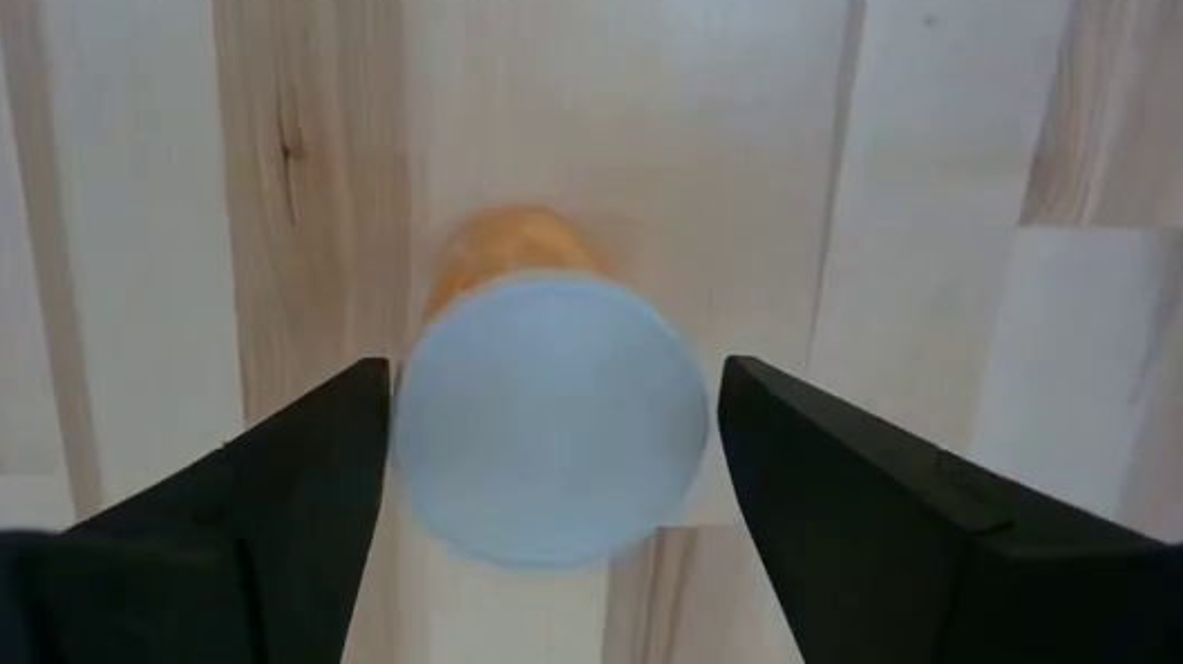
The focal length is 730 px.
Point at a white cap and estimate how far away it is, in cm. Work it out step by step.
Location: (551, 410)
Edges: (396, 420), (707, 420)
Size in pixels = 707 - 396 = 311 px
Real size ≈ 4.4 cm
Distance from the camera = focal length · real size / size in pixels = 730 · 4.4 / 311 = 10.3 cm
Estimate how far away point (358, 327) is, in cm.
16.8
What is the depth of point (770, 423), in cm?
9.1
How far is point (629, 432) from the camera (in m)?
0.103
